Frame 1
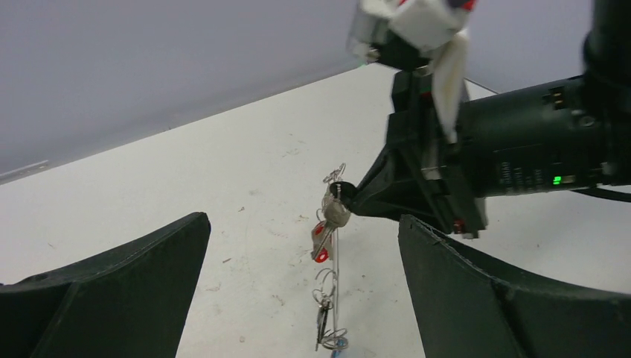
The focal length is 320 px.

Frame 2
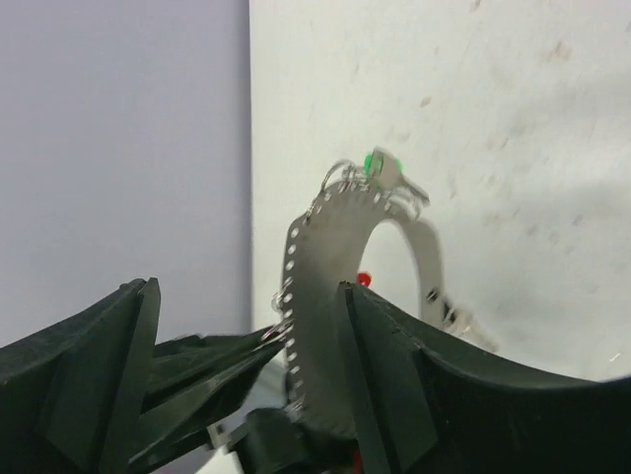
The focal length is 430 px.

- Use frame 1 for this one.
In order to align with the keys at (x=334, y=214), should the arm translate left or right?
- It's right for the keys at (x=334, y=214).
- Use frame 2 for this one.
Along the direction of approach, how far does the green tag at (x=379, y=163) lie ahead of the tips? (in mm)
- About 118 mm, forward only.
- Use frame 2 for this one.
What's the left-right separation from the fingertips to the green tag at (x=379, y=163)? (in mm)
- Just about 79 mm to the right.
